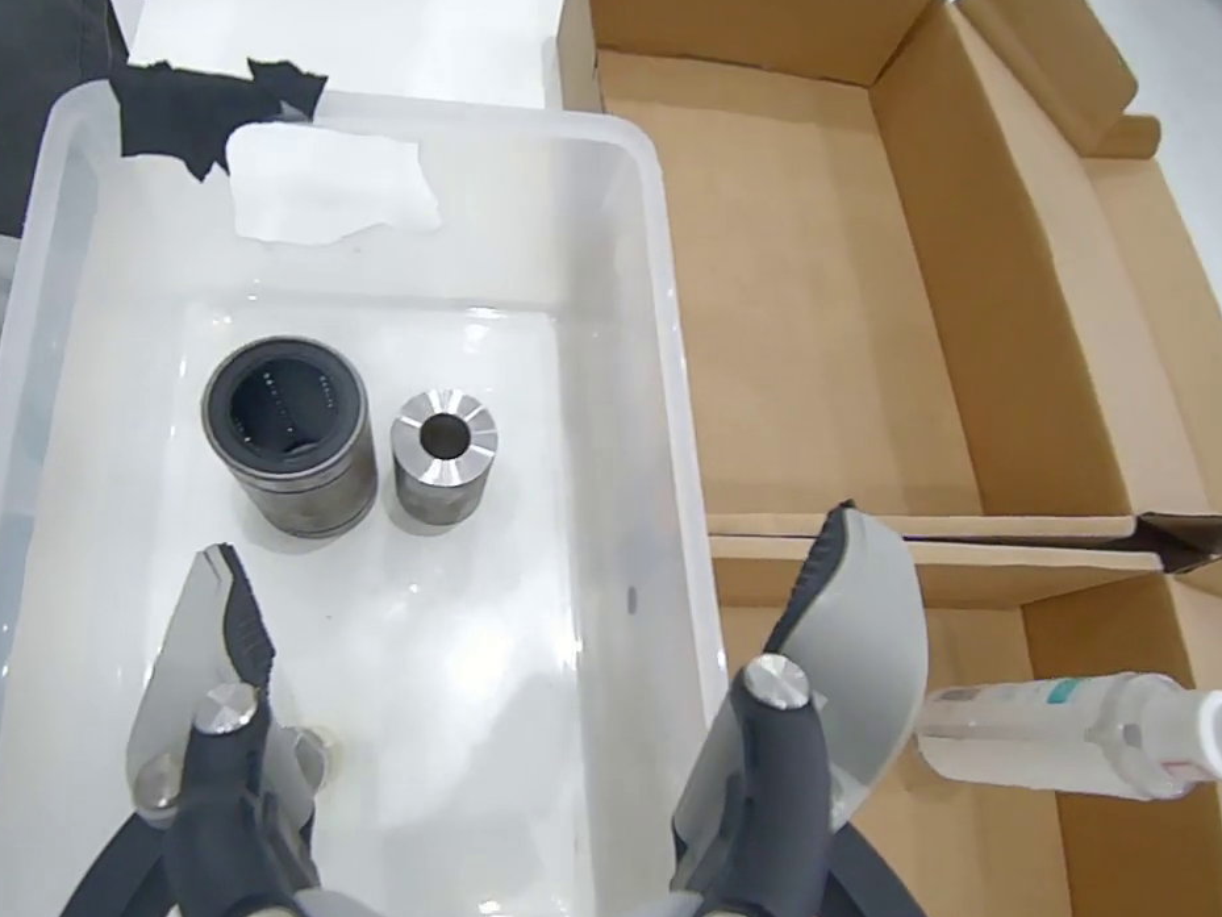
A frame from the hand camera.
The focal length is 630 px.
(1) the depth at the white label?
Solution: 0.232 m or so.
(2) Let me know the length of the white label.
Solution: My estimate is 0.073 m.
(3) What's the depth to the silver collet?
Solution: Depth: 0.244 m.
